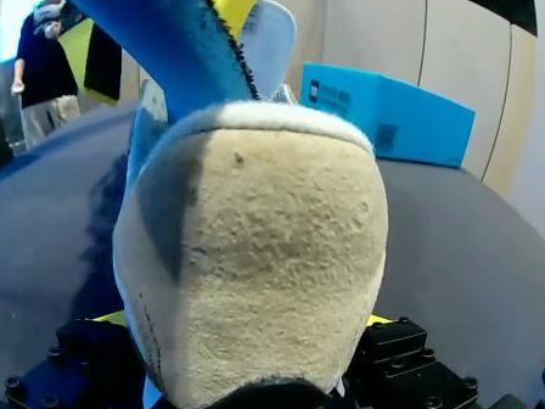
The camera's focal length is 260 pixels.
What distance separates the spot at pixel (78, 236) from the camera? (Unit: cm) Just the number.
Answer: 16.9
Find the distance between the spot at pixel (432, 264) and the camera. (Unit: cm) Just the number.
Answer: 19.5
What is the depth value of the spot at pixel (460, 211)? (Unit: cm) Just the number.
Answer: 29.6
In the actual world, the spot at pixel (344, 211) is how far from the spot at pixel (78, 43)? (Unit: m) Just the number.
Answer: 0.120
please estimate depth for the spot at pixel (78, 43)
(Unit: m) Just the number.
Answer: 0.069
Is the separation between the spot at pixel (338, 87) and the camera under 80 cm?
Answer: Yes
